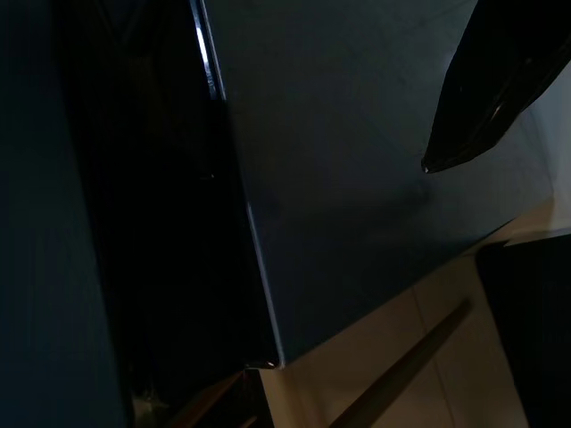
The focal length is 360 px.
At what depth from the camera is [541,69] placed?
0.068 m

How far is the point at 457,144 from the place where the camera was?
0.091 m

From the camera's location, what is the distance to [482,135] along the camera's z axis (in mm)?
85

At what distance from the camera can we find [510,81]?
71 mm

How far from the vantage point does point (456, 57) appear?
0.273 feet

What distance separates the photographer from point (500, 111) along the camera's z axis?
7.8 centimetres
